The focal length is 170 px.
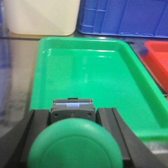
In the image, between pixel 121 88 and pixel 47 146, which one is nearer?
pixel 47 146

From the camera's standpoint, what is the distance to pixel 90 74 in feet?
1.43

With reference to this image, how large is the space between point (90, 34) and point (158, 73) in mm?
266

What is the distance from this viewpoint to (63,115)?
110 mm

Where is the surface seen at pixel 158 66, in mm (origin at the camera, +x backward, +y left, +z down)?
(-501, -207, -51)

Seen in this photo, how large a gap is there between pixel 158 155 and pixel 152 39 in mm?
469

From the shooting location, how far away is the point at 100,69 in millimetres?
460

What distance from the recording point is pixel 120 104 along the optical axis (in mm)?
371

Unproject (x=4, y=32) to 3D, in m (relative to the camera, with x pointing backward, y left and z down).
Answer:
(-0.539, 0.257, -0.164)

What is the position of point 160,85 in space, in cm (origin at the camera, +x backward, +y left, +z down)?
(-44.0, -18.6, 0.4)

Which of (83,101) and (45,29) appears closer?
(83,101)

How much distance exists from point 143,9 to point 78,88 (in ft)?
1.25

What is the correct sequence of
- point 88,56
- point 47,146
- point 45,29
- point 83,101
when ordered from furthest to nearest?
point 45,29 → point 88,56 → point 83,101 → point 47,146

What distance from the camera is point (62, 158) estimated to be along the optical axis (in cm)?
7.1

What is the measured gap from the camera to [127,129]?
9.2 cm

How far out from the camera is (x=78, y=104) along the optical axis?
0.395 feet

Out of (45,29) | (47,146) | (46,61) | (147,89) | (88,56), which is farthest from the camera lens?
(45,29)

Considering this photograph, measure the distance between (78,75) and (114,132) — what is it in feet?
1.11

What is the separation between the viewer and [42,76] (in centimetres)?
37.8

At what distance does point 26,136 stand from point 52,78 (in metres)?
0.32

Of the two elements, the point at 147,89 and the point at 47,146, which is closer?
the point at 47,146

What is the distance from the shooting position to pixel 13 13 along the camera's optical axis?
49.5 centimetres
